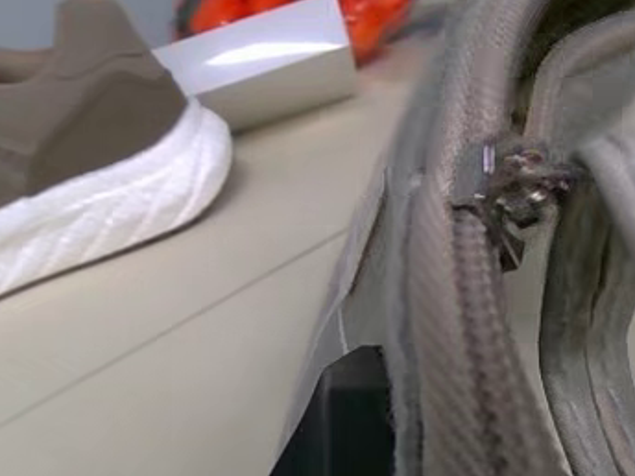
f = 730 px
- closer to camera (the point at x=82, y=353 vs the point at x=456, y=205): point at x=456, y=205
- distant one of the point at x=351, y=34, the point at x=2, y=430: point at x=351, y=34
- deeper object, the point at x=174, y=273 vs the point at x=218, y=172: point at x=218, y=172
- measured distance the point at x=174, y=273 to the point at x=218, y=172 (inches): 2.6
